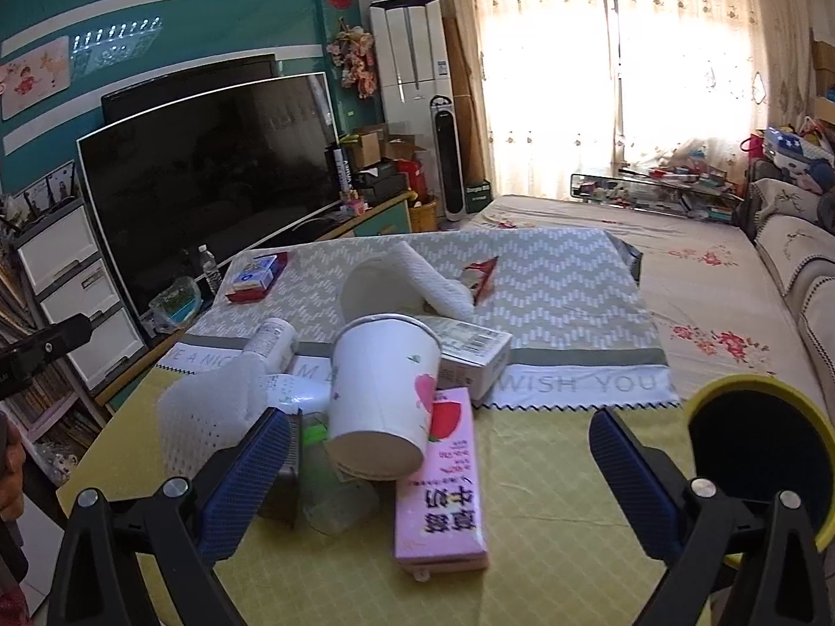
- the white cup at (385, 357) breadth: 6.3 centimeters
